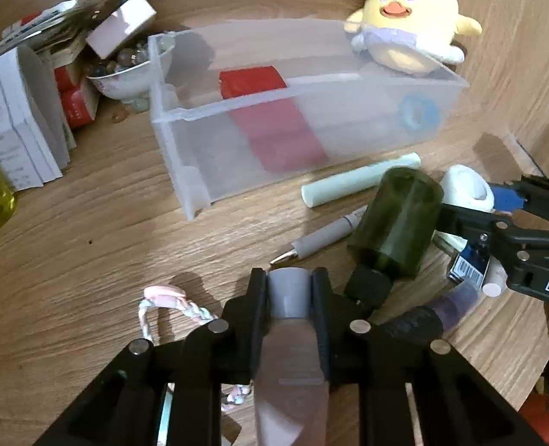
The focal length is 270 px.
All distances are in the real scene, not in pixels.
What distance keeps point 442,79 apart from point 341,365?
0.865 feet

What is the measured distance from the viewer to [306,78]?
0.28 metres

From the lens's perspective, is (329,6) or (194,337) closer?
(194,337)

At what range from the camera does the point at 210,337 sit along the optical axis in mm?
72

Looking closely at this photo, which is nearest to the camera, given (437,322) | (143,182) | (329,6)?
(437,322)

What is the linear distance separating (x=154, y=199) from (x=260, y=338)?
135 millimetres

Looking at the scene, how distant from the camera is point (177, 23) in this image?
251 mm

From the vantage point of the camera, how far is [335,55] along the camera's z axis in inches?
10.67

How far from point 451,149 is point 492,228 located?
157mm

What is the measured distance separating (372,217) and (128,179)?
17.8 cm

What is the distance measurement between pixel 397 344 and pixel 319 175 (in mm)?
144

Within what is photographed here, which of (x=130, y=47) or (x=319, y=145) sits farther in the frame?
(x=130, y=47)

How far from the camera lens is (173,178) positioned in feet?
0.44

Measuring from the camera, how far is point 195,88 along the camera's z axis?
0.24 meters

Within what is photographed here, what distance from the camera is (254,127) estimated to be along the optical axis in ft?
0.43

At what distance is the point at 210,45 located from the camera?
20.9 centimetres

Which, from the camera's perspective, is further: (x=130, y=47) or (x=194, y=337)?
(x=130, y=47)

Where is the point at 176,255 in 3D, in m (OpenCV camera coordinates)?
(-0.060, 0.020, 0.152)

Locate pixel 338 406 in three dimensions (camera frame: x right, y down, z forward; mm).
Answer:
(31, 93, 107)

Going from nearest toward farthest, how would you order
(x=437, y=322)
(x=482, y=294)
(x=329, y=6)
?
(x=437, y=322), (x=482, y=294), (x=329, y=6)

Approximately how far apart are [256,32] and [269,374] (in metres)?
0.28

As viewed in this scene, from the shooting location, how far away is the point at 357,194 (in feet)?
0.60

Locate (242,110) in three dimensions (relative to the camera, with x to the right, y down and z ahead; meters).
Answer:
(-0.016, -0.053, 0.117)
